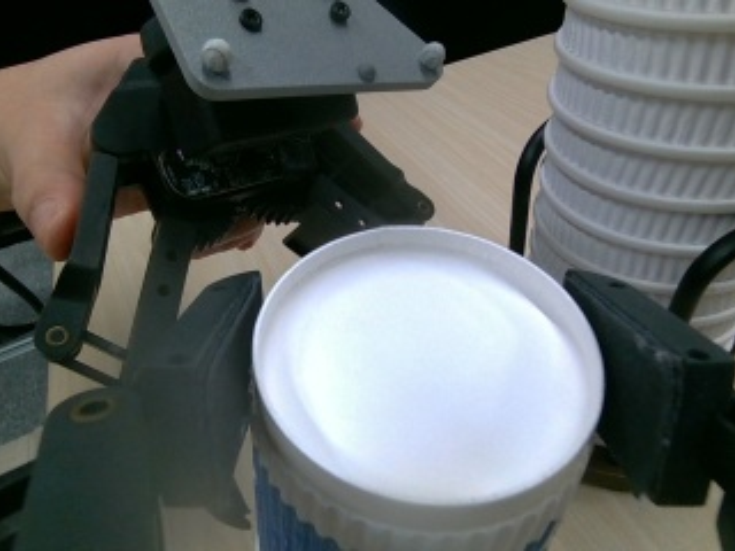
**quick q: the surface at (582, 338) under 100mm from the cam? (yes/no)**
Yes

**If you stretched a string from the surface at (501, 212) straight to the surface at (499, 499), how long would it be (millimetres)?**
317mm or so.

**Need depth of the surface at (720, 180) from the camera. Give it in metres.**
Somewhere near 0.126m.

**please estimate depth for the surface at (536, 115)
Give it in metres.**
Depth: 0.457m.

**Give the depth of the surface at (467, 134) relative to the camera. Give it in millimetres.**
448mm.

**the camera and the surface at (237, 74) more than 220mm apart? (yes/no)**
No

